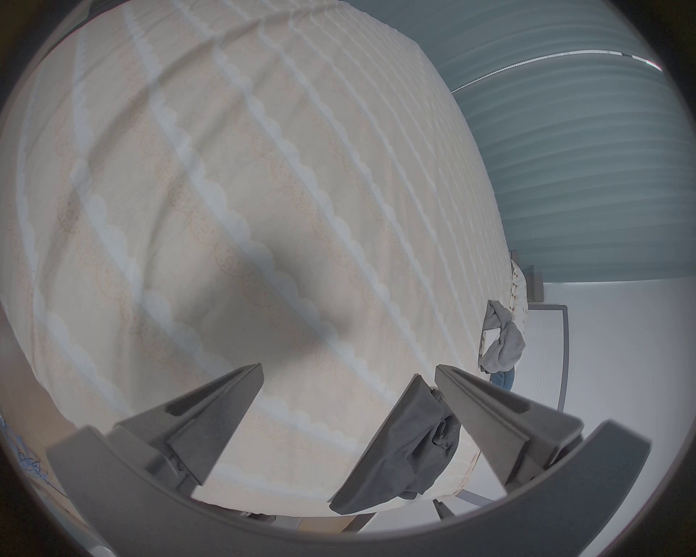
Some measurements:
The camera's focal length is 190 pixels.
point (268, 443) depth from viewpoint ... 4.7 inches
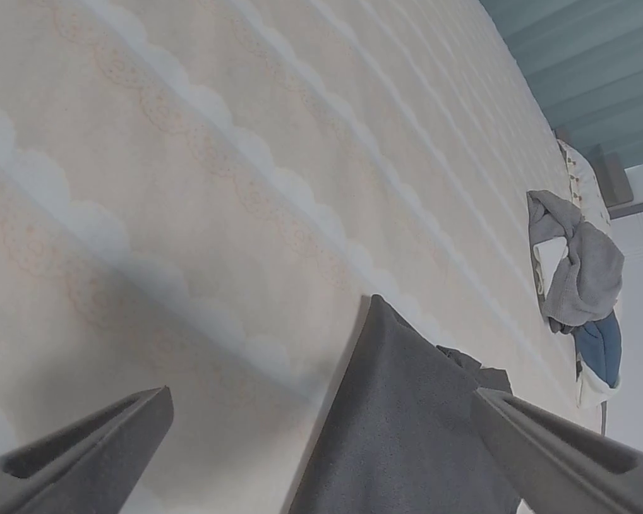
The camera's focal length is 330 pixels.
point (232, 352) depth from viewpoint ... 5.1 inches
